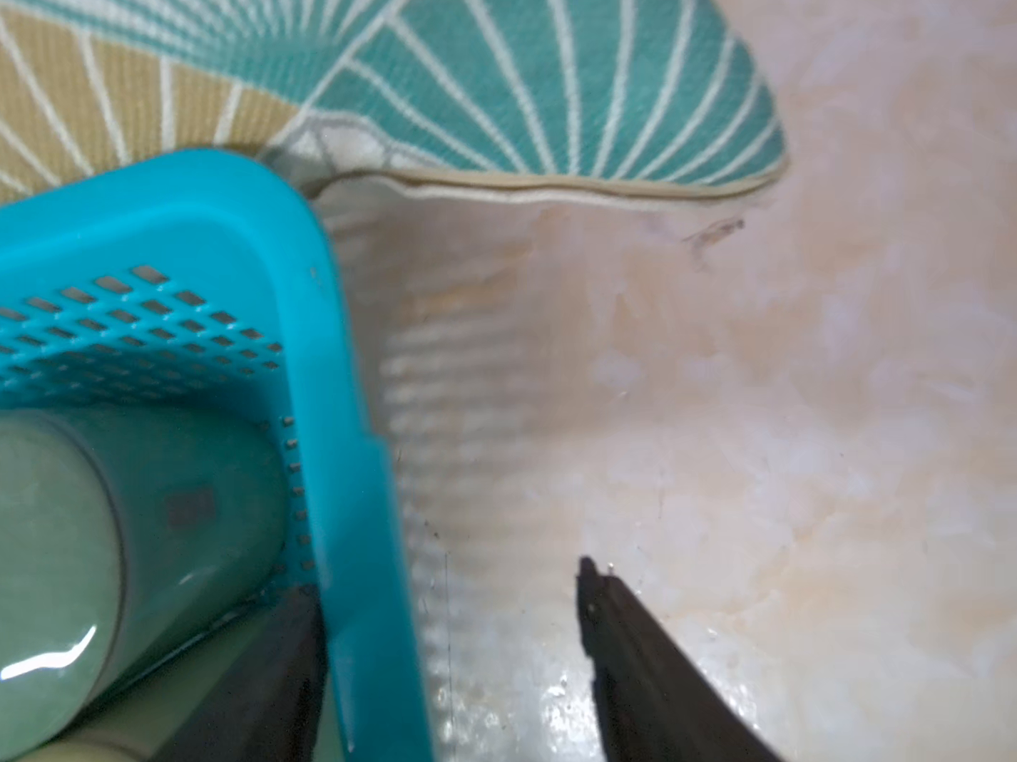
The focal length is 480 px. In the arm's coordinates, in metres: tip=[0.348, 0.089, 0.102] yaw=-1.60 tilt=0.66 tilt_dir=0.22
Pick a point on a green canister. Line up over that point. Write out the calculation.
Green canister: pixel (7, 592)
Spot straight below the gripper: (452, 620)
Error right in the image ≈ -0.106 m
Error up in the image ≈ -0.001 m
Image right, in the arm's axes = (cos(yaw), sin(yaw)) = (cos(-1.60), sin(-1.60)) = (-0.029, -1.000)
Image up, in the arm's axes = (-sin(yaw), cos(yaw)) = (1.000, -0.029)
Move = error right · image right + error up · image up = -0.106 · (-0.029, -1.000) + (-0.001) · (1.000, -0.029) = (0.002, 0.106) m
Target = tip + move = (0.348, 0.089) + (0.002, 0.106) = (0.350, 0.195) m
Distance to move = √(0.002² + 0.106²) = 0.106 m
Lined up already (within 0.02 m)? 0.106 ≥ 0.02, so no
